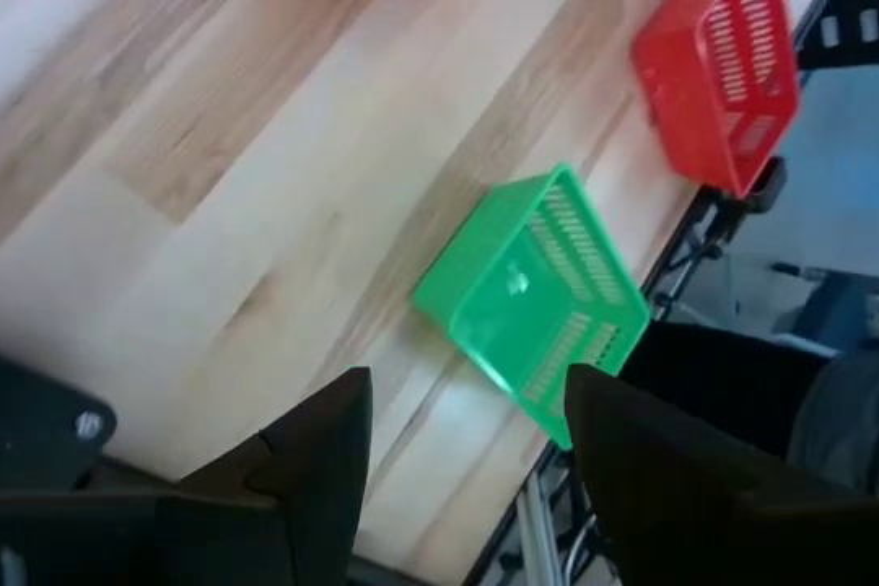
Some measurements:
The gap from the gripper tips to the green basket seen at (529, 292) is around 26.7cm.
